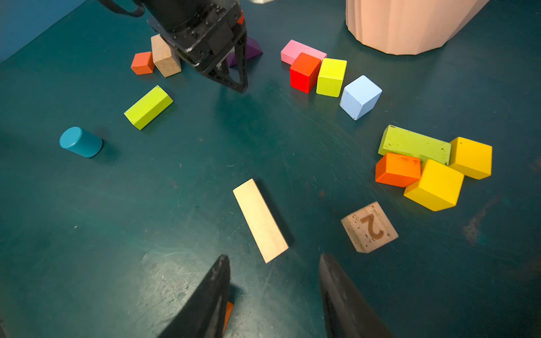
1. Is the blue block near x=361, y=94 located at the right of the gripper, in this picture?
yes
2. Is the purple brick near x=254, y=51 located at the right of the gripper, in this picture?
no
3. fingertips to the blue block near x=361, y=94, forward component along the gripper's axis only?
0.163 meters
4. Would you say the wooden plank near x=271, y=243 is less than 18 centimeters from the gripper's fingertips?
yes
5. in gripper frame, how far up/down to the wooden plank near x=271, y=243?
down by 0.059 meters
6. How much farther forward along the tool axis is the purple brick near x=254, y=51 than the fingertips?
0.271 meters
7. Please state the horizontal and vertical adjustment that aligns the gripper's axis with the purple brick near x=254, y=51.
left by 0.028 meters; up by 0.096 meters
